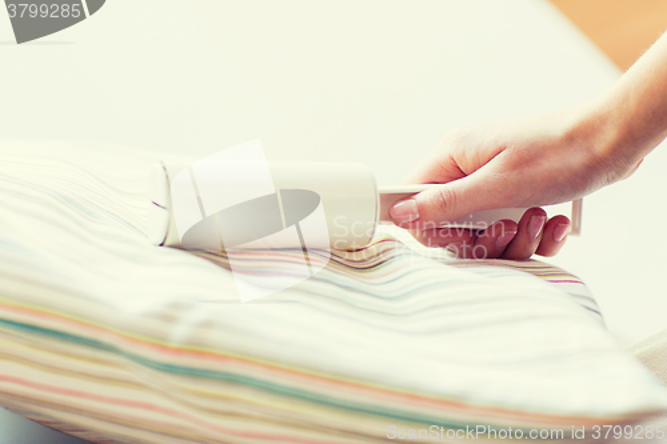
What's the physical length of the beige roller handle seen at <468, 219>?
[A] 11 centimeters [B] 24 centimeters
[A] 11 centimeters
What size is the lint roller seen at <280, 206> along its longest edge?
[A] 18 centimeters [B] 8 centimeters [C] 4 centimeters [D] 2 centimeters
[A] 18 centimeters
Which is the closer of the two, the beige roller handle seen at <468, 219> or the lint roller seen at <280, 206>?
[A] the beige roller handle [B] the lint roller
[B] the lint roller
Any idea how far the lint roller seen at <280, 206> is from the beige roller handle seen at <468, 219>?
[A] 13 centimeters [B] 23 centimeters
[A] 13 centimeters
